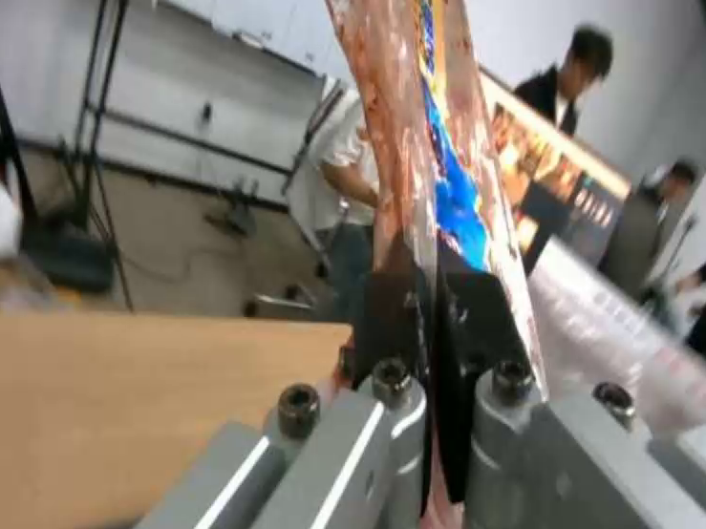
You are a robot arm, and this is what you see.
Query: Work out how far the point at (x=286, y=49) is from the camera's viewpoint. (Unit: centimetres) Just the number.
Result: 327
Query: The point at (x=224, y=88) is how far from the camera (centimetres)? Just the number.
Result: 326
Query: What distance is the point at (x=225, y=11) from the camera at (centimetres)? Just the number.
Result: 290
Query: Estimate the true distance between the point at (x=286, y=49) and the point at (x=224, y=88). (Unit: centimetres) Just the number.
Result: 47
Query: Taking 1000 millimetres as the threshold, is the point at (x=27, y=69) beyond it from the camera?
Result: Yes.
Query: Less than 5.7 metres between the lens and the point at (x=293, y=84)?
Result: Yes.
